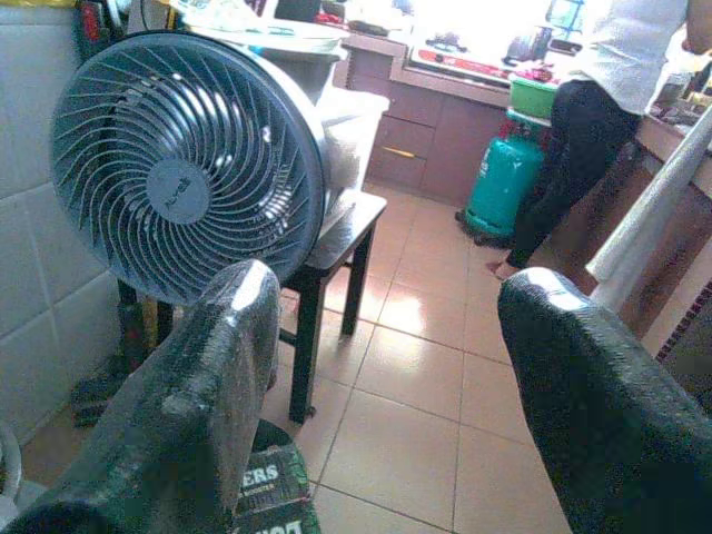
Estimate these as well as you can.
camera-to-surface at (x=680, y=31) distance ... 128.5 centimetres
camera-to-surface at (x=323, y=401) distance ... 98.2 centimetres
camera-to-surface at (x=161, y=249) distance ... 41.8 centimetres
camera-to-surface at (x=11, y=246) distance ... 67.7 centimetres
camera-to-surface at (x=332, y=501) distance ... 80.8 centimetres
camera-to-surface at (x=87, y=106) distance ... 38.1 centimetres
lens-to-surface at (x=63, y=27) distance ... 66.6 centimetres
